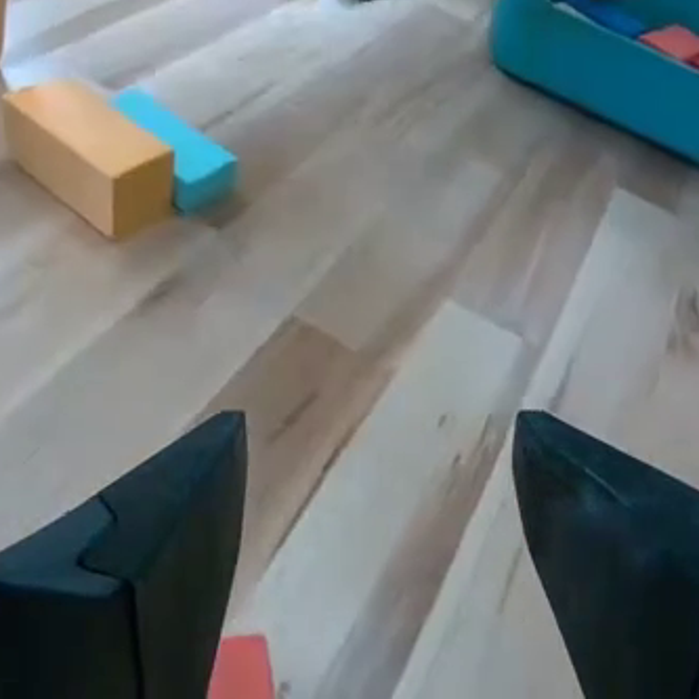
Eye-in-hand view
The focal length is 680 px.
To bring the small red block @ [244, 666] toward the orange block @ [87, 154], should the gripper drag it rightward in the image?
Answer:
no
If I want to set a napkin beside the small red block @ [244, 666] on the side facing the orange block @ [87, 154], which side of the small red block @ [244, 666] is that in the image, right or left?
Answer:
left
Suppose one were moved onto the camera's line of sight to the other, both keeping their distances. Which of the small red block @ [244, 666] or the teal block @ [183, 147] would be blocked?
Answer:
the teal block
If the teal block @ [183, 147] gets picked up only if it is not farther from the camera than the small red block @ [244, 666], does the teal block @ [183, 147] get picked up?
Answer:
no
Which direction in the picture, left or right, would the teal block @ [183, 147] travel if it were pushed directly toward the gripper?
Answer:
right
